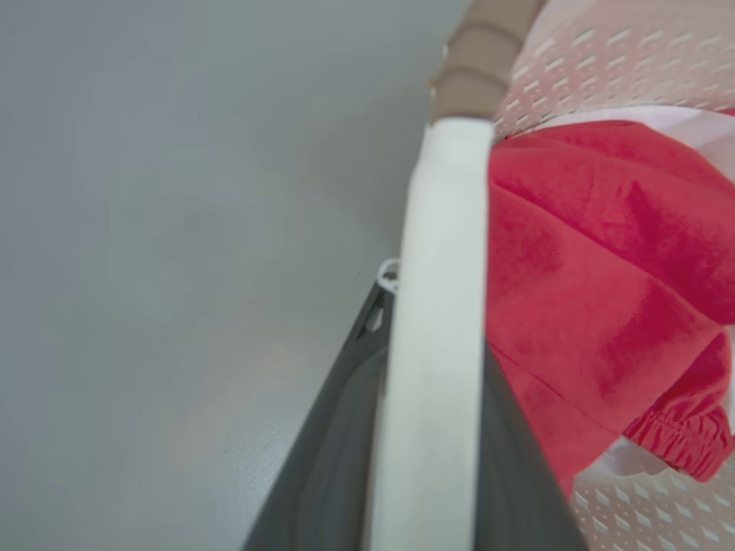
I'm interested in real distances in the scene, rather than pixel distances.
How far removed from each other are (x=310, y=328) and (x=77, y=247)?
4.38 inches

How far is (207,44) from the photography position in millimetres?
162

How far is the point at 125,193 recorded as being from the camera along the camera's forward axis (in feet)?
0.567

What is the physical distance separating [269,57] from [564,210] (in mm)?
141

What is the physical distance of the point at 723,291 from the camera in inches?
4.79

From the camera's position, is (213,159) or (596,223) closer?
(596,223)

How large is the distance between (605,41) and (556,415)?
0.114 m

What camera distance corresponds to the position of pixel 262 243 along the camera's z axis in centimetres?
18.0

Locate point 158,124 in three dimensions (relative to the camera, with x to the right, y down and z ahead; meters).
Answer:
(-0.092, -0.067, 0.168)

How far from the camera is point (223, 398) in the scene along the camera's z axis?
0.636 ft

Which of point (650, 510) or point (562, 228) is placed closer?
point (562, 228)

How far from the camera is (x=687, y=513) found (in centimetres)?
15.7

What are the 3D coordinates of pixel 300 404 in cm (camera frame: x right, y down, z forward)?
(-3.4, 6.6, 19.6)

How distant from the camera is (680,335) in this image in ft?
0.344

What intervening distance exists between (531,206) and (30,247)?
0.702ft

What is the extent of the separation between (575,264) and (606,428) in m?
0.050

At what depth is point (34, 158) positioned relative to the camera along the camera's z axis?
0.559 ft

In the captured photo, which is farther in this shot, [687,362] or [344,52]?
[344,52]

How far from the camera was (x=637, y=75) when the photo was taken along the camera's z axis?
0.119 meters

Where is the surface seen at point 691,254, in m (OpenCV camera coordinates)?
(0.113, -0.007, 0.117)

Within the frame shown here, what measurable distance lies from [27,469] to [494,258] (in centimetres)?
25.1
